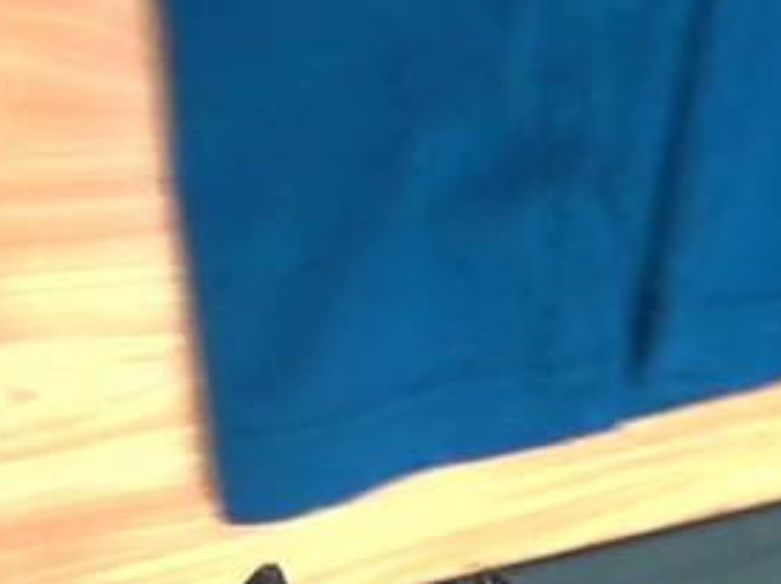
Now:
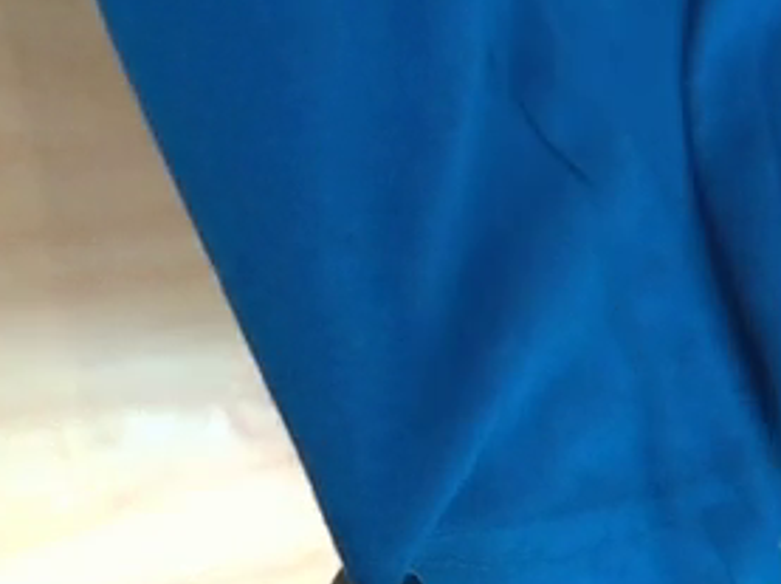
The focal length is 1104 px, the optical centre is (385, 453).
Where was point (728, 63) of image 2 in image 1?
[734, 50]
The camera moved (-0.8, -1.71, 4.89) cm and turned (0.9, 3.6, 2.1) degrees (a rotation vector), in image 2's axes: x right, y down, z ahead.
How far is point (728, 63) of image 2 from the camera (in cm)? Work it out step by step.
Match in image 1: (734, 50)
Lens distortion: small
Corrected for the turn = (734, 50) rotated by (-0.9, -3.6, -2.1) degrees = (643, 65)
Shift in x = 643 - 728 = -85 px
Pixels from centre = 643 - 385 = 258 px
Depth = (focal length * move right - pixels from centre * move ahead) / shift = (1104 * (-0.8) - 258 * 4.89) / (-85) = (-883.2 - 1261.62) / (-85) = -2144.82 / (-85) = 25.2 cm
